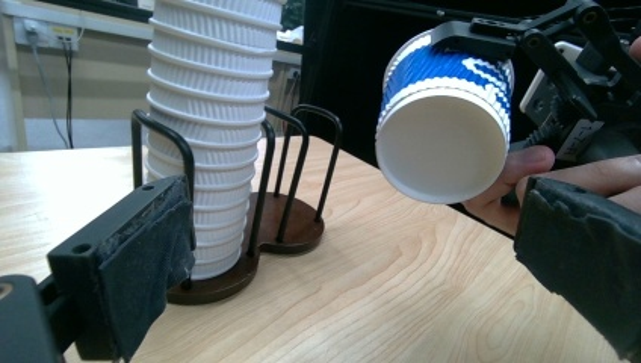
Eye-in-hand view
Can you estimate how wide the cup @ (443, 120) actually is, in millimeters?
55 millimeters
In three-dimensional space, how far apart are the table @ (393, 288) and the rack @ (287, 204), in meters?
0.130 meters
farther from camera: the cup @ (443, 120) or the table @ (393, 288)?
the table
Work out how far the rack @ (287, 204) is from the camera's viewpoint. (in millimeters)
305 millimeters
